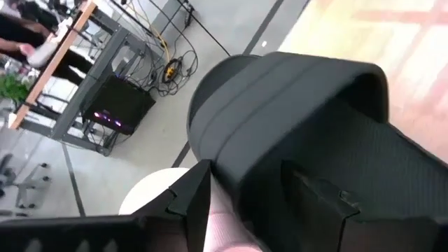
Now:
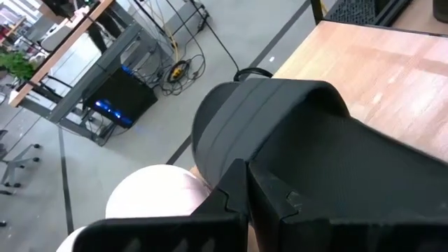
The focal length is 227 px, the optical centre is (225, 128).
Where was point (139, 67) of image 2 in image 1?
[132, 72]
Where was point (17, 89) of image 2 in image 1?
[15, 111]
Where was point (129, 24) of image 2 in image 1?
[115, 29]
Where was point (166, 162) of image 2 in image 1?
[172, 164]
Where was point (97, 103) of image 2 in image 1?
[96, 114]
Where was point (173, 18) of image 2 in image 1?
[159, 17]
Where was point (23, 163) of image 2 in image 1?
[33, 184]
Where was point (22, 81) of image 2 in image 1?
[18, 103]
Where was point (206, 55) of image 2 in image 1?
[197, 50]
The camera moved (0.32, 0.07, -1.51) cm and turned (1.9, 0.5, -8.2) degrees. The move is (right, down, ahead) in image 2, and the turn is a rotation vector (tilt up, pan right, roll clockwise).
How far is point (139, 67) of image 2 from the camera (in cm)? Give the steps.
In image 1: (132, 72)
Lens distortion: small
Corrected for the turn = (132, 72) rotated by (-1.9, -0.5, 8.2) degrees = (139, 67)
Shift in x = 139 − 139 = 0 px, too small to triangulate
Estimated depth ≈ 241.2 cm
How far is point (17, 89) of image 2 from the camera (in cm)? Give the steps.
In image 1: (15, 111)
Lens distortion: small
Corrected for the turn = (15, 111) rotated by (-1.9, -0.5, 8.2) degrees = (16, 88)
Shift in x = 16 − 17 = -1 px, too small to triangulate
Estimated depth ≈ 184.0 cm
